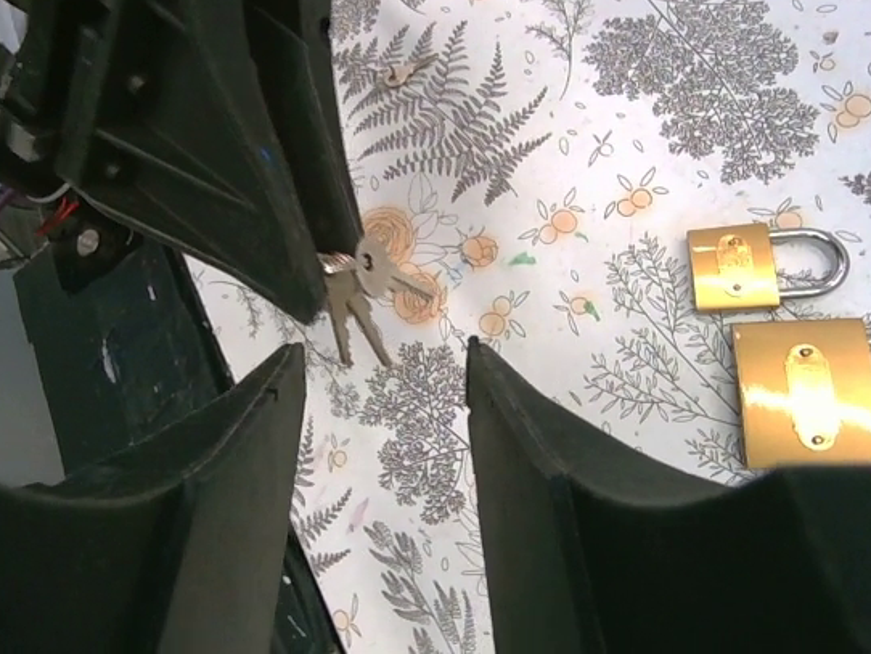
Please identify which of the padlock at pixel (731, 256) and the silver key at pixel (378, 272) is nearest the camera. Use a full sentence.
Of the padlock at pixel (731, 256) and the silver key at pixel (378, 272), nearest the camera position is the silver key.
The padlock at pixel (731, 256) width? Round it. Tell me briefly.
Width-wise, the padlock at pixel (731, 256) comes in at 3 cm.
